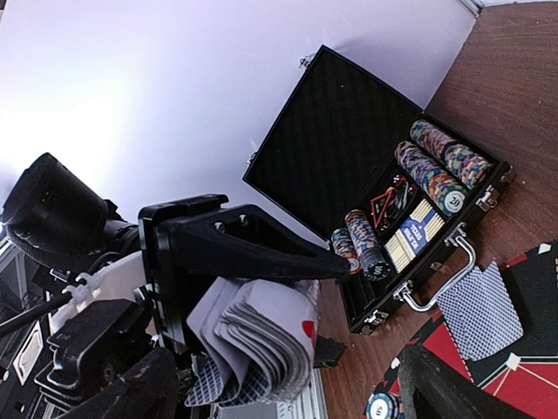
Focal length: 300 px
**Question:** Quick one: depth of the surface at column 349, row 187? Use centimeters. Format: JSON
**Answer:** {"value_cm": 52.2}

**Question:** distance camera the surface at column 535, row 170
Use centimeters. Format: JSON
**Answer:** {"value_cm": 23.8}

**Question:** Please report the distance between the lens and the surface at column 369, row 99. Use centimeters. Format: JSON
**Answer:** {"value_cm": 46.6}

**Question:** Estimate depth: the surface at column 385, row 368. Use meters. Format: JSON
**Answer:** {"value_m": 0.326}

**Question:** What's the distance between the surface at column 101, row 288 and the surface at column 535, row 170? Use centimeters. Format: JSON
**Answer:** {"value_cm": 38.5}

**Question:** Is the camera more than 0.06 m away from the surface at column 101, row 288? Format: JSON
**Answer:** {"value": true}

